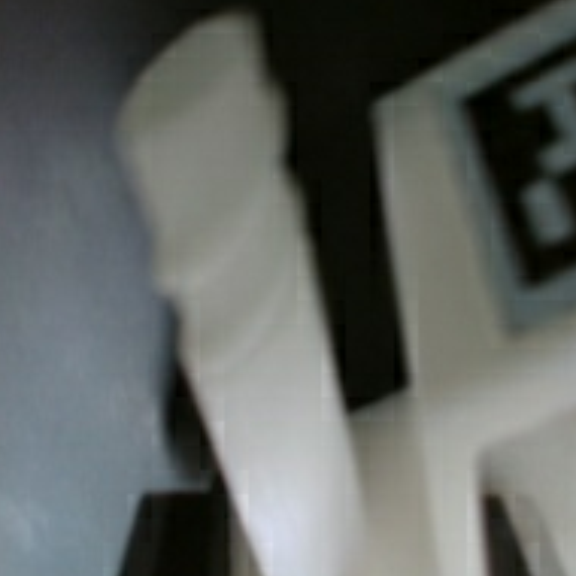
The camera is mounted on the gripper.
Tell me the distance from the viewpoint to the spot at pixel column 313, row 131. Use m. 0.064 metres.
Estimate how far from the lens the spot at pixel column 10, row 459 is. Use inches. 3.4 inches.
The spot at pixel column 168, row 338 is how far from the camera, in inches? 3.0 inches.
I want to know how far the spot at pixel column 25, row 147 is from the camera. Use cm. 6.4 centimetres.
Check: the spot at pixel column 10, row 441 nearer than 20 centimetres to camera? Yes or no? Yes.
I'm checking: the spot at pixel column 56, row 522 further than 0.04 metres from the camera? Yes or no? Yes.
